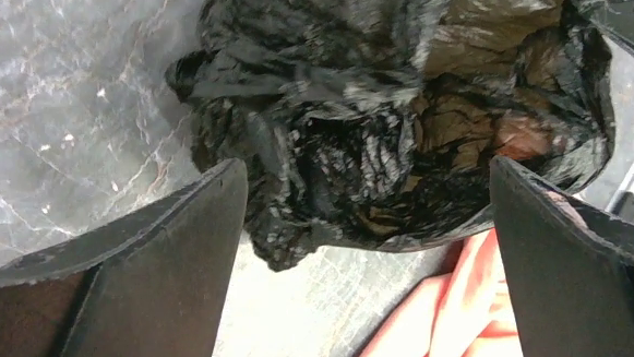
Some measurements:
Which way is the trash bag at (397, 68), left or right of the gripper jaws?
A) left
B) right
B
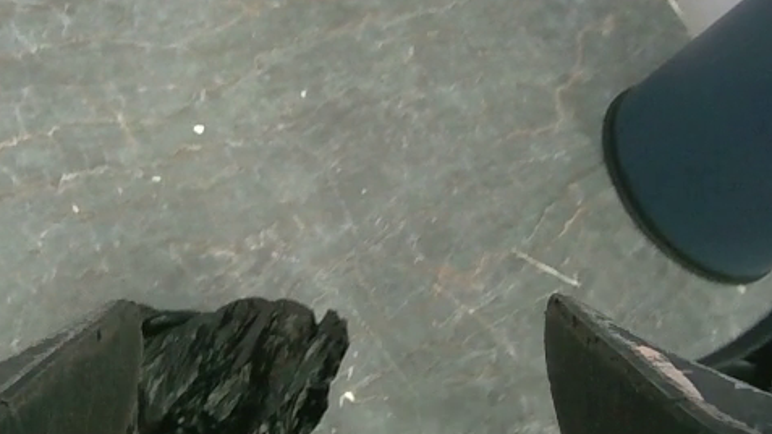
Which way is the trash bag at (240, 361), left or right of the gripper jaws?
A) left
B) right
A
